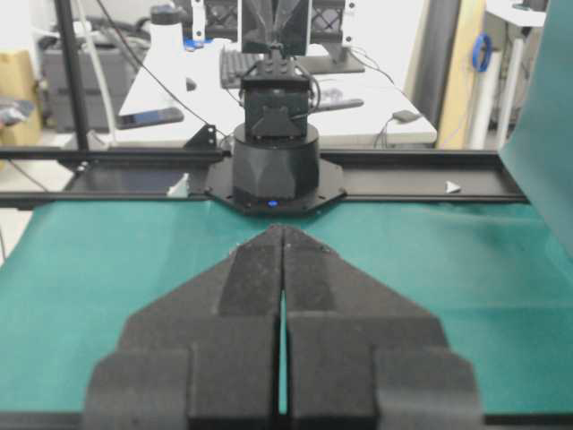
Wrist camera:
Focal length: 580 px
Input: Find the depth of the point at x=59, y=270. No need to be exact.
Output: 66 cm.
Input: Find the depth of the point at x=269, y=339. No need to be exact.
Output: 9 cm.
Input: Find the depth of the point at x=98, y=270. No need to be exact.
Output: 66 cm.
